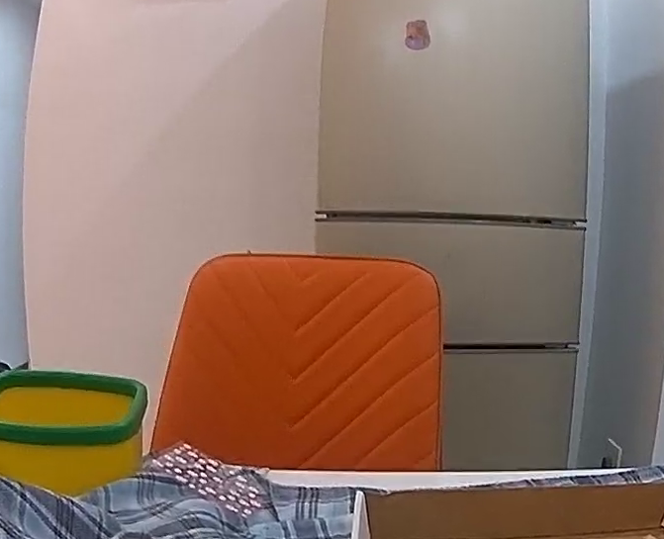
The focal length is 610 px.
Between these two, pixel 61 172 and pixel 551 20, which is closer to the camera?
pixel 551 20

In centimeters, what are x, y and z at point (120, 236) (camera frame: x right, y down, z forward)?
(-61.0, -10.9, 167.8)

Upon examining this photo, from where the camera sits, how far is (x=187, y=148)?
164.9 cm

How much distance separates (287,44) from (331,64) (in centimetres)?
56.9

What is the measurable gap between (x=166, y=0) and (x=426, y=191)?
1.059 m

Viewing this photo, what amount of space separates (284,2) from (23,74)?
2293mm

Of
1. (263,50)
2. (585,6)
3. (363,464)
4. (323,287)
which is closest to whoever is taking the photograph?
(363,464)

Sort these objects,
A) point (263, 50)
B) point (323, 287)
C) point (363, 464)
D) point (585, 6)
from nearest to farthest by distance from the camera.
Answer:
1. point (363, 464)
2. point (323, 287)
3. point (585, 6)
4. point (263, 50)

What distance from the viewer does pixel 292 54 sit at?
5.298ft

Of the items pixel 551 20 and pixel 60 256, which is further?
pixel 60 256

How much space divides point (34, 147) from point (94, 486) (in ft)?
5.148

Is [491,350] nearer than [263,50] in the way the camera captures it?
Yes

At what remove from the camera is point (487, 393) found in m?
1.145

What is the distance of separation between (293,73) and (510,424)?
108.0 cm

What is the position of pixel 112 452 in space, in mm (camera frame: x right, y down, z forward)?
(-158, 120, 394)

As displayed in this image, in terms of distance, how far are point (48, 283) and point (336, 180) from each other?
1.048 meters

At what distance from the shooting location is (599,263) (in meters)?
1.621

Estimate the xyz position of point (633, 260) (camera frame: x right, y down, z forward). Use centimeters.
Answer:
(74.9, -4.1, 139.6)

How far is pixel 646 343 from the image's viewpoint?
1.307 m

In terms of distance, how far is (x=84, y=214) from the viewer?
167.5 centimetres

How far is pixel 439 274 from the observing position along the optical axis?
1.130 m

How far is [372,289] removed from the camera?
721mm

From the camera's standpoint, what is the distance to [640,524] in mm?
380
